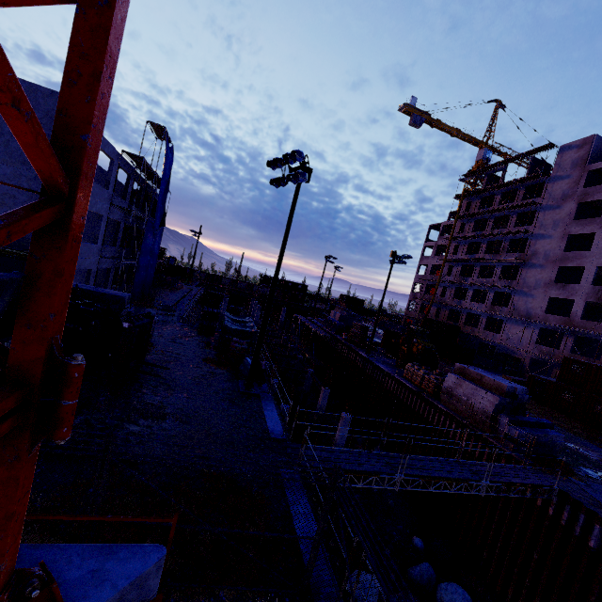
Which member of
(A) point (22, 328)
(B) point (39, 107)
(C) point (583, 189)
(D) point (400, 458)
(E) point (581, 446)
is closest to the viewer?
(A) point (22, 328)

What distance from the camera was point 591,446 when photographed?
66.1 feet

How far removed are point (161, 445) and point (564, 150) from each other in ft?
184

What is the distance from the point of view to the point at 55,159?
155 centimetres

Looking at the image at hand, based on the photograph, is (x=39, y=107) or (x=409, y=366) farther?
(x=409, y=366)

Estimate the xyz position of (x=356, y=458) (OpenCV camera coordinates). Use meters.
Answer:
(2.05, 5.86, 11.20)

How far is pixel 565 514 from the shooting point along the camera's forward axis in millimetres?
12586

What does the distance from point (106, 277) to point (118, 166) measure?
31.1 ft

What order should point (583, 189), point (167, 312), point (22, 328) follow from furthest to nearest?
1. point (583, 189)
2. point (167, 312)
3. point (22, 328)

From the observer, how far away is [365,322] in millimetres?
74750

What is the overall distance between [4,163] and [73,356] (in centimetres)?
1880

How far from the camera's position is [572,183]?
126 ft

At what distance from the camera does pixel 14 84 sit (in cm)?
120

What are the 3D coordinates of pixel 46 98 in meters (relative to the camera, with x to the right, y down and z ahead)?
(-12.05, -9.60, 14.25)

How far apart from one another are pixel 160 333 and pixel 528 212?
5225cm

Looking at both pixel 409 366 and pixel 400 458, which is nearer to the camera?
pixel 400 458

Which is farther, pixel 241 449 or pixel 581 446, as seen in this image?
pixel 581 446

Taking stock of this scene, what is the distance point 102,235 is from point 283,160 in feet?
55.2

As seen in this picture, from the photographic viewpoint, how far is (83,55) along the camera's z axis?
168cm

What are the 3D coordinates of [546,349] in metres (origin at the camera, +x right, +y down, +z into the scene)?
(30.20, 5.97, 37.09)

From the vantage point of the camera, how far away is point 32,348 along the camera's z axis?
1.80 meters

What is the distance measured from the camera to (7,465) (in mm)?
1842

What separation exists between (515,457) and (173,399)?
660 inches
